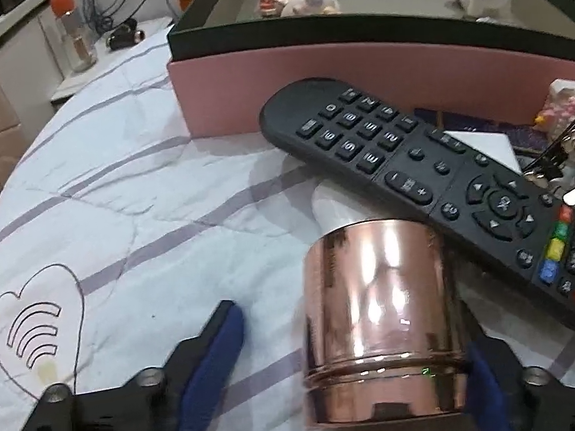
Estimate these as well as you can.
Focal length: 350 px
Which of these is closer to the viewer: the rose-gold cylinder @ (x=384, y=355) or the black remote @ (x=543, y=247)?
The rose-gold cylinder
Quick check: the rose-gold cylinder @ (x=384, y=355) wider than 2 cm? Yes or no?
Yes
